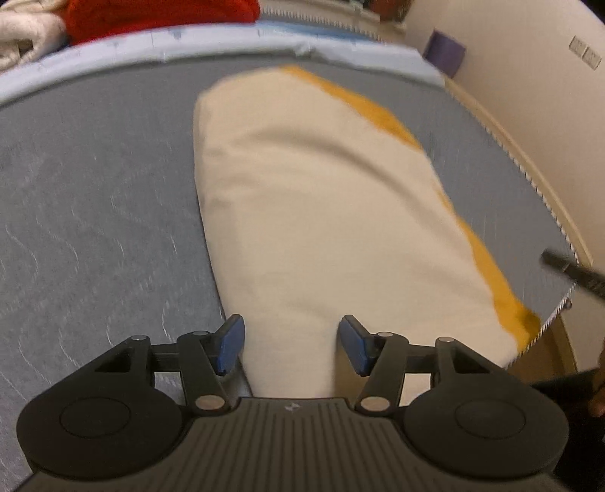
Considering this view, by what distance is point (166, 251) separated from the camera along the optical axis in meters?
0.233

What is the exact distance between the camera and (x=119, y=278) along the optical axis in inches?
8.14

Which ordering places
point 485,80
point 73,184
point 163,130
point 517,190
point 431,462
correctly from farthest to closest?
point 485,80
point 517,190
point 163,130
point 73,184
point 431,462

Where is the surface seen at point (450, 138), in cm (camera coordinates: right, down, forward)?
(36.5, -26.6, 54.8)

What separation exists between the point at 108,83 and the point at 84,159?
260 millimetres

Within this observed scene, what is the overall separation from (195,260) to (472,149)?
2.223ft

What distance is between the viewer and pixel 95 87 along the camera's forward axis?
36.5cm

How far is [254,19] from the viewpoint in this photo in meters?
0.635

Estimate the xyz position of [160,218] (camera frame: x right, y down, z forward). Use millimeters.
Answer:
(-132, -32, 250)

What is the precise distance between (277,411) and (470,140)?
788 mm

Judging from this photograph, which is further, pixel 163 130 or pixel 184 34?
pixel 184 34

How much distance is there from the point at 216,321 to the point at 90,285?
0.392ft

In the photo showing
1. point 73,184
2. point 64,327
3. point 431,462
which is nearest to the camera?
point 431,462

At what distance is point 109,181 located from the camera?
0.850ft

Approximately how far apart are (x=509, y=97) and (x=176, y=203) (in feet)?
4.949

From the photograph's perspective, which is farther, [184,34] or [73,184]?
[184,34]

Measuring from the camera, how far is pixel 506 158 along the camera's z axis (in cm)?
63.0

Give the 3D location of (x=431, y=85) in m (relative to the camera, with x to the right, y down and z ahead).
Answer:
(0.511, -0.624, 0.827)

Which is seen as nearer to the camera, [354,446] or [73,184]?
[354,446]

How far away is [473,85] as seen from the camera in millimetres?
1065

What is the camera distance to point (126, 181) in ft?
0.870

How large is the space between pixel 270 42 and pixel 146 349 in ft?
2.534

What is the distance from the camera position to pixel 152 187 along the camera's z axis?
26.9 cm
